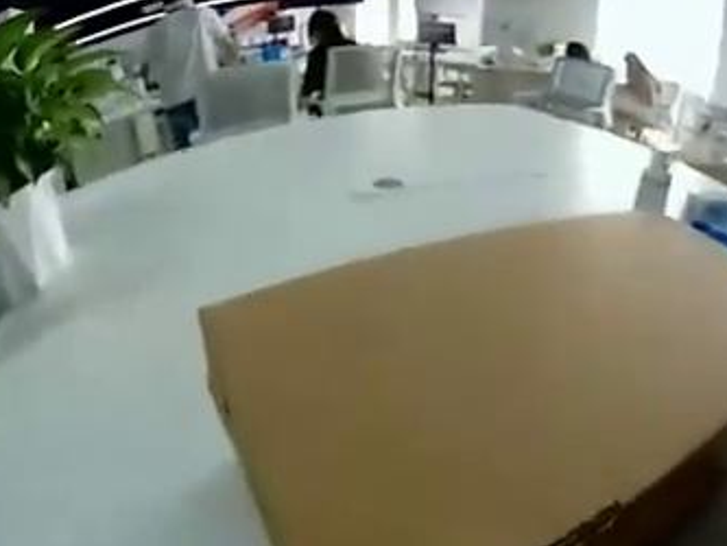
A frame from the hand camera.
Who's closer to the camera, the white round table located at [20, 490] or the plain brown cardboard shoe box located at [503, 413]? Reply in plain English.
The plain brown cardboard shoe box, I think.
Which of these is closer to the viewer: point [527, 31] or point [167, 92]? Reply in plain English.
Point [167, 92] is nearer the lens.
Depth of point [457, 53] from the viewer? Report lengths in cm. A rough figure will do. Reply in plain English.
It's about 358 cm away.
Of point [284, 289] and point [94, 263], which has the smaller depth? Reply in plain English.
Point [284, 289] is closest.
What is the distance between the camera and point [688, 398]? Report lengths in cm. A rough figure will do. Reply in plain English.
That's 12 cm.
